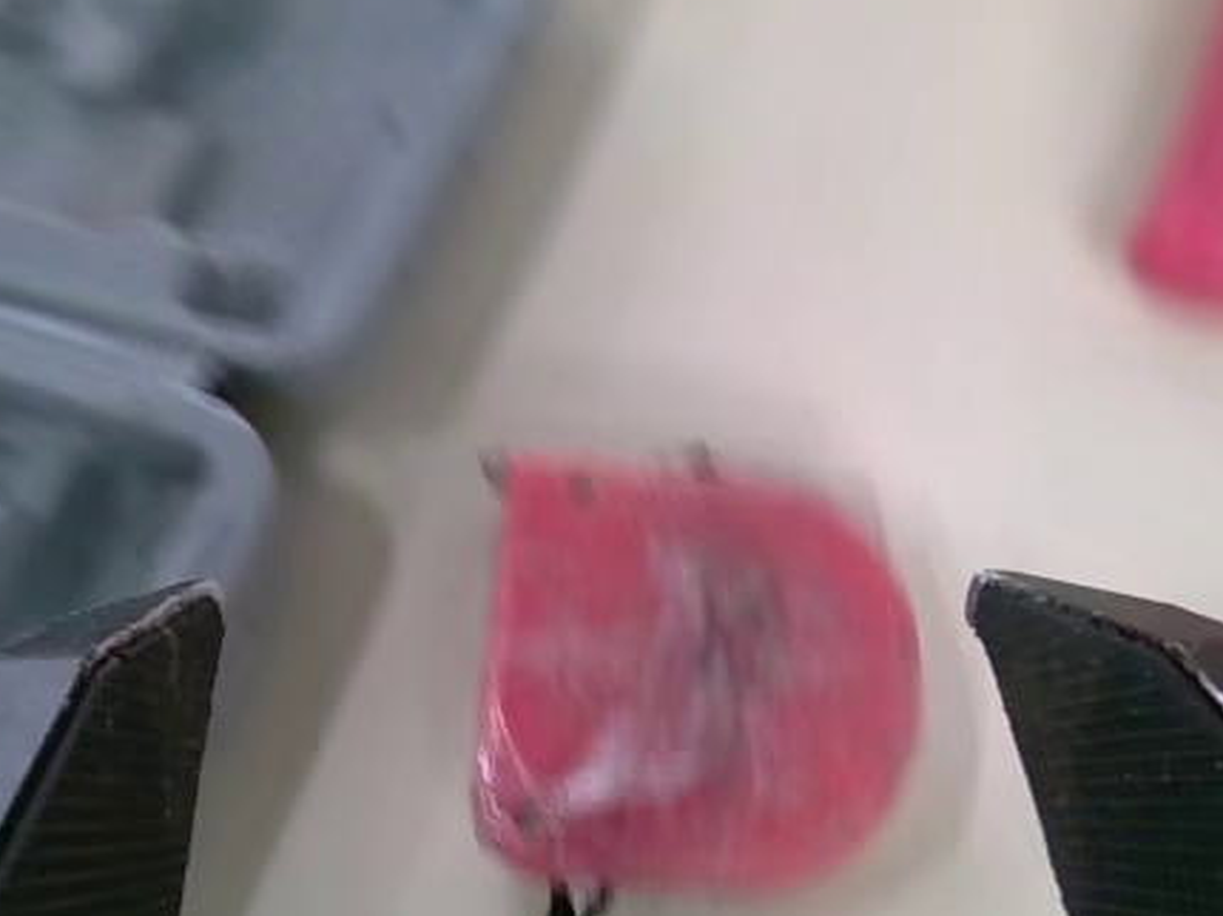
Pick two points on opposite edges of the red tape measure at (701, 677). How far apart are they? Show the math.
Actual span ≈ 5.8 cm
Edge pixels: (484, 668), (919, 687)
Apparent span = sqrt((919 - 484)^2 + (687 - 668)^2) = 435 px
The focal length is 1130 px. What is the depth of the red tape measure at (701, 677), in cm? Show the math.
Depth = focal length * actual span / apparent span = 1130 * 5.8 / 435 = 15.1 cm
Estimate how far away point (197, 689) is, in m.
0.095
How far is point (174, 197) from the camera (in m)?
0.198
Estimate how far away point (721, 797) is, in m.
0.141
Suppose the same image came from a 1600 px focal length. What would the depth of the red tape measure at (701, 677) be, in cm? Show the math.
Depth = focal length * actual span / apparent span = 1600 * 5.8 / 435 = 21.3 cm
